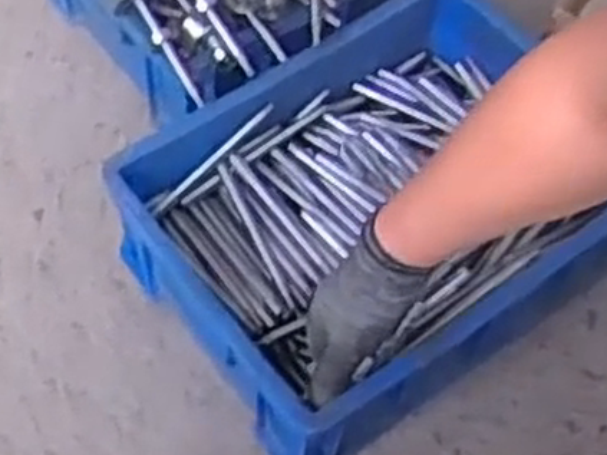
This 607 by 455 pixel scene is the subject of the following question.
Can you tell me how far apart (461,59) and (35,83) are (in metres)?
0.437

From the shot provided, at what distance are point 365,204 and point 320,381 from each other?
7.87 inches

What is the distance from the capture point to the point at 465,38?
3.629 ft

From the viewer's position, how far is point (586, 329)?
1035 mm

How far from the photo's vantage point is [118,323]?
996 mm

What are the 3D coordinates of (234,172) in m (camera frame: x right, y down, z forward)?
(-0.063, -0.050, 0.993)

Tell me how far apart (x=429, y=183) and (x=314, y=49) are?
0.320 metres

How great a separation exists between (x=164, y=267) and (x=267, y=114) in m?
0.186

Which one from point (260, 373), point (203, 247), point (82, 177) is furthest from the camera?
point (82, 177)

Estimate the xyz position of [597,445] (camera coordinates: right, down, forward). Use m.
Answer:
(0.251, 0.187, 0.975)

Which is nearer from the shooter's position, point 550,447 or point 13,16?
point 550,447

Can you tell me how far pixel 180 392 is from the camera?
3.186 feet

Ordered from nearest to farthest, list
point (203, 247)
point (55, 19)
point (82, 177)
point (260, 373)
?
point (260, 373)
point (203, 247)
point (82, 177)
point (55, 19)

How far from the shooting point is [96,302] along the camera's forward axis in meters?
1.001

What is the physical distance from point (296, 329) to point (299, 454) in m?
0.104

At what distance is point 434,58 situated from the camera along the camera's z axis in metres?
1.106

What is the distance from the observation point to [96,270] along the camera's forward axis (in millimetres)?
1016

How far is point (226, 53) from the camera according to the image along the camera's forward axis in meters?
0.967

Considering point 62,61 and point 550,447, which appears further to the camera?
point 62,61

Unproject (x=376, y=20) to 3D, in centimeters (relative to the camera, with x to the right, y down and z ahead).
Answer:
(6.7, -19.1, 101.8)

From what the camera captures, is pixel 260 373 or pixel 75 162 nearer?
pixel 260 373

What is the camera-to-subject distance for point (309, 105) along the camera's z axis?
3.348 ft

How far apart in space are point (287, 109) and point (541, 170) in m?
0.409
